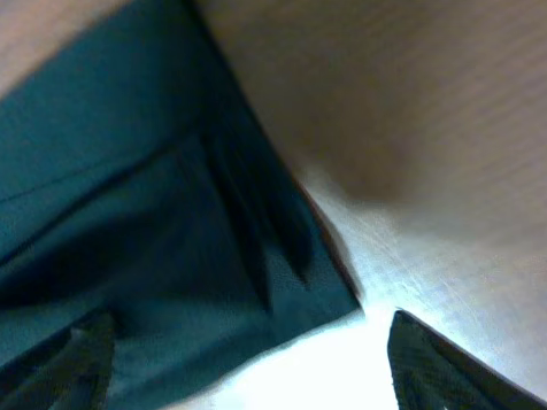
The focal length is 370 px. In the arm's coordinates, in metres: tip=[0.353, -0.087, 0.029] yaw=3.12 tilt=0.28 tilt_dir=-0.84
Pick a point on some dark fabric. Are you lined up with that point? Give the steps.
Dark fabric: at (108, 202)
Going straight down, the gripper lands at: (274, 273)
Gap right in the picture ≈ -0.065 m
Gap up in the picture ≈ 0.023 m
Picture right, in the arm's axes = (cos(yaw), sin(yaw)) = (cos(3.12), sin(3.12)) = (-1.000, 0.022)
Picture up, in the arm's axes = (-sin(yaw), cos(yaw)) = (-0.022, -1.000)
Move = gap right * picture right + gap up * picture up = -0.065 * (-1.000, 0.022) + 0.023 * (-0.022, -1.000) = (0.064, -0.024) m
Target = tip + move = (0.353, -0.087) + (0.064, -0.024) = (0.417, -0.111) m
Distance to move = sqrt(0.064^2 + (-0.024)^2) = 0.068 m
Lined up (within 0.02 m)? 0.068 >= 0.02, so no
